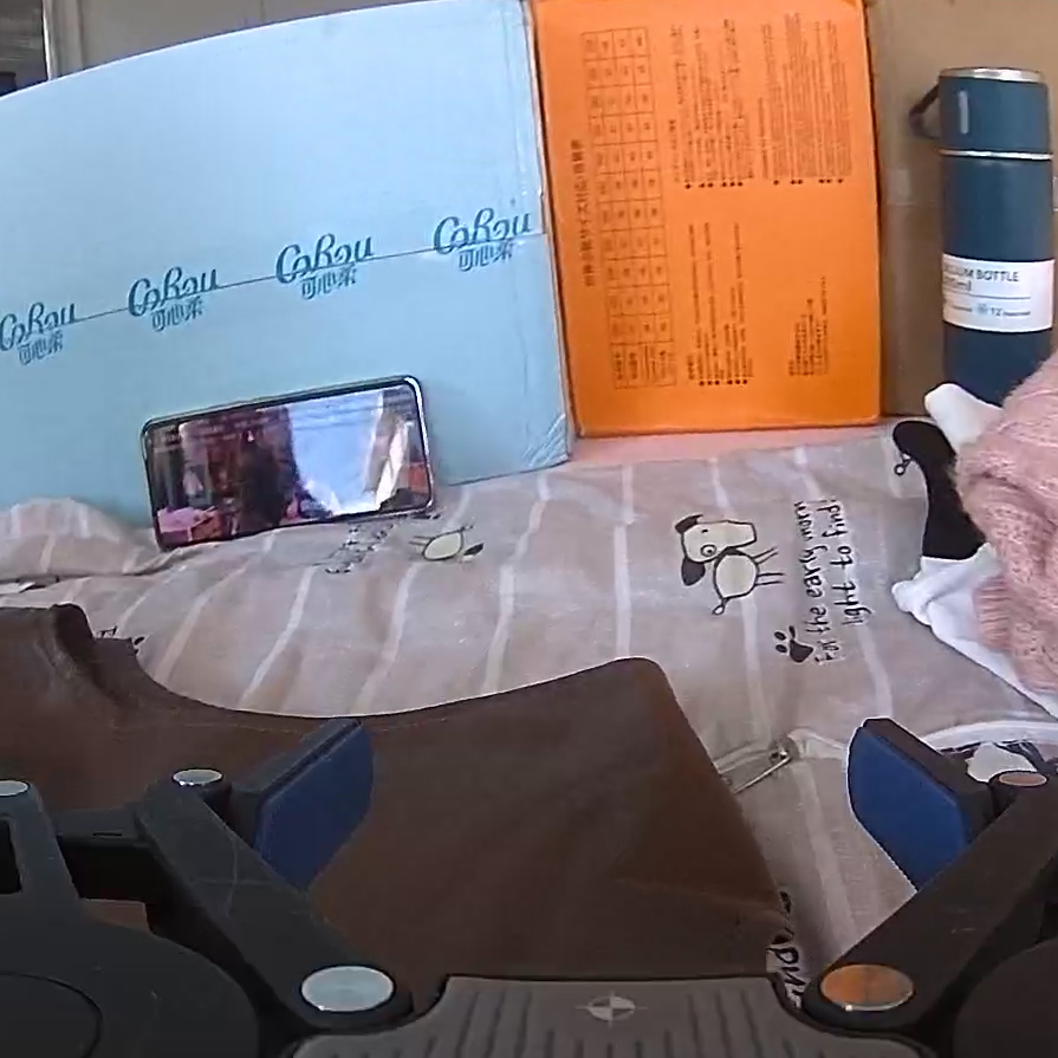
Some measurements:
### the phone at <315, 456>, width
It's about 2.7 inches across.

